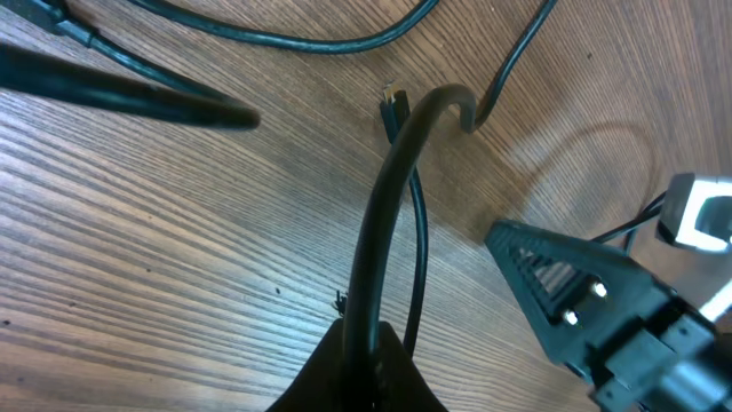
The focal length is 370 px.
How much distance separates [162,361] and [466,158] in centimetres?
22.5

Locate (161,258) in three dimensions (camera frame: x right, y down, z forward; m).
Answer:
(-0.106, 0.026, 0.190)

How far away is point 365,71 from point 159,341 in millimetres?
193

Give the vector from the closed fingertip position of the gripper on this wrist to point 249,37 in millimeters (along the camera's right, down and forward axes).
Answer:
(-47, -104, 57)

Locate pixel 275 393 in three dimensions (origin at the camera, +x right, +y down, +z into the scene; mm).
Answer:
(-70, 141, 281)

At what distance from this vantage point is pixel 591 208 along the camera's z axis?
316mm

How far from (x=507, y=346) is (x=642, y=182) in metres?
0.202

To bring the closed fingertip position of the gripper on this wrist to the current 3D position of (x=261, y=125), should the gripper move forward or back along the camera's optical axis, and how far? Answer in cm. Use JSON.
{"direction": "forward", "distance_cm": 8.0}

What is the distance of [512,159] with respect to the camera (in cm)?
24.9

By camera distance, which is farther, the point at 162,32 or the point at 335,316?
the point at 335,316

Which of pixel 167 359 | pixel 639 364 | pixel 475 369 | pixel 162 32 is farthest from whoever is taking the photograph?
pixel 475 369

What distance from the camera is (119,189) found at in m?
0.166

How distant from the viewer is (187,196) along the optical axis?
0.587 feet

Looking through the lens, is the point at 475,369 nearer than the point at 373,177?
No

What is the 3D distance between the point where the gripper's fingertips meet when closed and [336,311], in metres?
0.171

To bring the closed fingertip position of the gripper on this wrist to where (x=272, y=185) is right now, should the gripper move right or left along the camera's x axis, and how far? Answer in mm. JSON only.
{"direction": "left", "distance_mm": 48}

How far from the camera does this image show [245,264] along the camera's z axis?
8.34 inches

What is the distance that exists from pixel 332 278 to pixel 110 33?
0.557 ft

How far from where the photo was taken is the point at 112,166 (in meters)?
0.160

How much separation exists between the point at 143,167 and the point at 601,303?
23.0 centimetres

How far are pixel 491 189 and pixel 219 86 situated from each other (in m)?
0.183

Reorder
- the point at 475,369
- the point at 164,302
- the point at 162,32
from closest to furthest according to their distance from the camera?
the point at 162,32, the point at 164,302, the point at 475,369

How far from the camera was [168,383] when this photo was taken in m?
0.236

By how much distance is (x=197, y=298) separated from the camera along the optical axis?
211 mm

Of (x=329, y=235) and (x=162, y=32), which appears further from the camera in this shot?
(x=329, y=235)

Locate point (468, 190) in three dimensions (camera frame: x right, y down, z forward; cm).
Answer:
(6.8, -1.1, 24.9)

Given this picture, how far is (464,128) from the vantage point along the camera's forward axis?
0.218 meters
